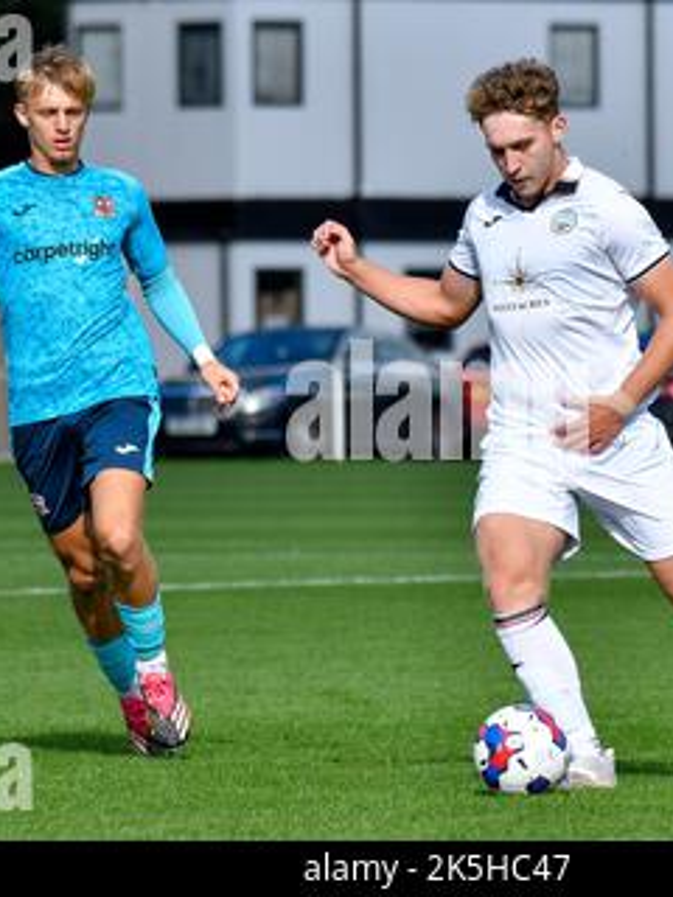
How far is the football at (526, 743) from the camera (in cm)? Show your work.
Opposite edges: (472, 754), (569, 754)
True size ≈ 29.5 cm
Size in pixels = 569 − 472 = 97 px
Focal length ≈ 3960 px
Distance = focal length × true size ÷ size in pixels = 3960 × 29.5 ÷ 97 = 1204.3 cm
